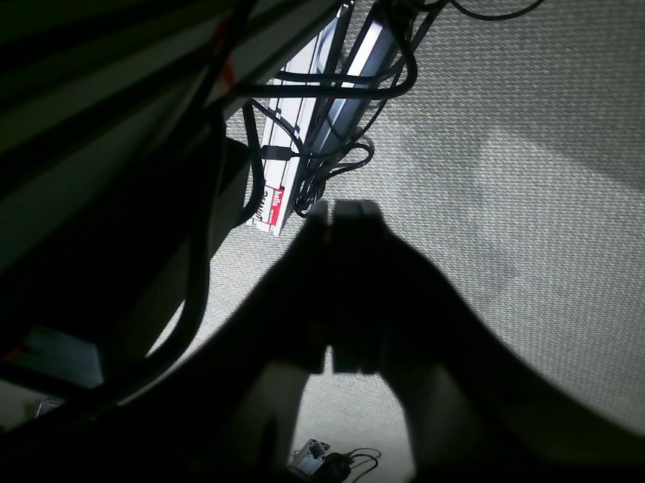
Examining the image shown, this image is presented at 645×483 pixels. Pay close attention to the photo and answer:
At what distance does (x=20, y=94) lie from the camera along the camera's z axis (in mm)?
112

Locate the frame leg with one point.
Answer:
(283, 176)

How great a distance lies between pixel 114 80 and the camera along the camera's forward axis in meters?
0.135

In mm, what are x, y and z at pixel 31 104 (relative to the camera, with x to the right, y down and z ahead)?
(-77, -36, 113)

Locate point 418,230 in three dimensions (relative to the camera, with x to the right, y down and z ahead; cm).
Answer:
(15.6, -1.7, 65.2)

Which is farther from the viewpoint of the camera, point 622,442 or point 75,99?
point 75,99

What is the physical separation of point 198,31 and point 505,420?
17.7 centimetres

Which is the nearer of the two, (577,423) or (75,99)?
(577,423)

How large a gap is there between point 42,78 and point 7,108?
14 millimetres

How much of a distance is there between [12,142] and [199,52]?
8.7 cm

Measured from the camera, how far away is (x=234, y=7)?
192 mm

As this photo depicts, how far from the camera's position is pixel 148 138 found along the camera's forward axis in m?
0.155

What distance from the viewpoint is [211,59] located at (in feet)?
0.594

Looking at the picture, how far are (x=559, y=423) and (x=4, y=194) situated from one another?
0.129 metres

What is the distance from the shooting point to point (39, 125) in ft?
0.378

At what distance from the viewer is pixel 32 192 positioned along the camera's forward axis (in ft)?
0.376

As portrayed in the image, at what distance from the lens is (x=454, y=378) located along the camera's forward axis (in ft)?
0.198
